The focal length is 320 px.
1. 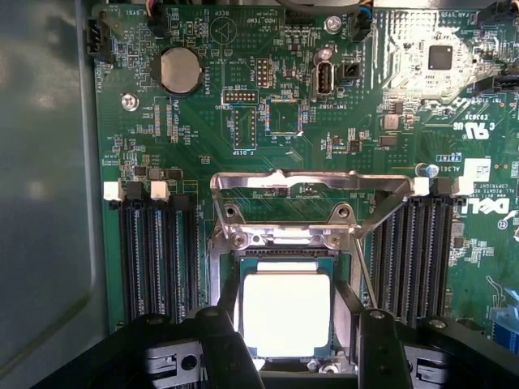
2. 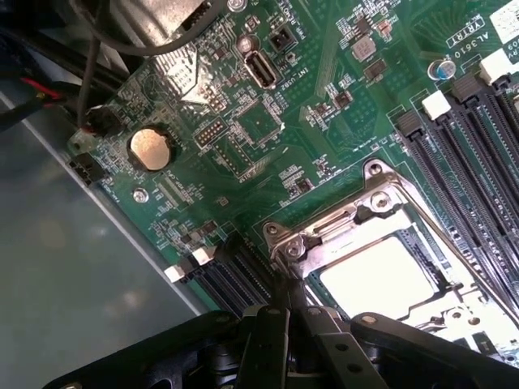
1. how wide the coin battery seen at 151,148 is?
about 2.0cm
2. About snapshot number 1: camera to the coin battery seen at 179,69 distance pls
about 14.3cm
